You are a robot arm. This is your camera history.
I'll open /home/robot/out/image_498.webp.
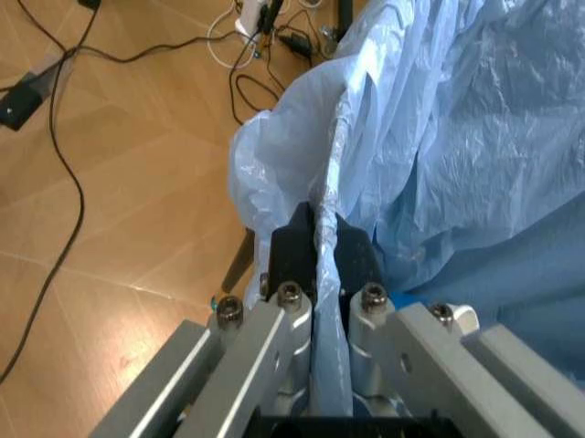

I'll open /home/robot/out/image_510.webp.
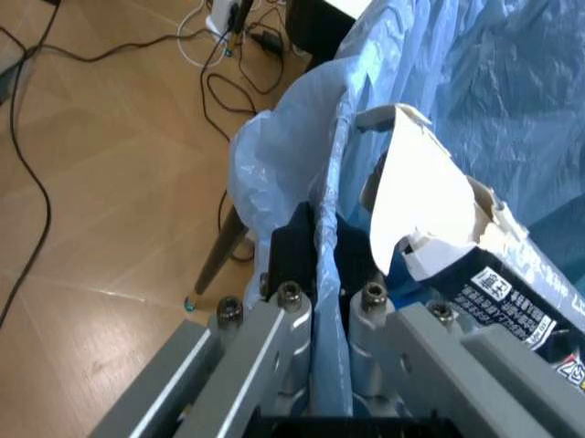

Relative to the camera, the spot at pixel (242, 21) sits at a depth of 109.6 cm.
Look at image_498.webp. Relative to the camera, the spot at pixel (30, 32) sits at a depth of 87.2 cm.
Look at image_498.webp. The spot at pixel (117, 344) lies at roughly 70.5 cm from the camera.
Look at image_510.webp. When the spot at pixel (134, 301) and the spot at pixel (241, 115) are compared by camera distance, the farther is the spot at pixel (241, 115).
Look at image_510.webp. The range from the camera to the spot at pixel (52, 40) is 90.3 cm.
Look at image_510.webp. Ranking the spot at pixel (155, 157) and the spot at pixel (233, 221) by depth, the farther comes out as the spot at pixel (155, 157).
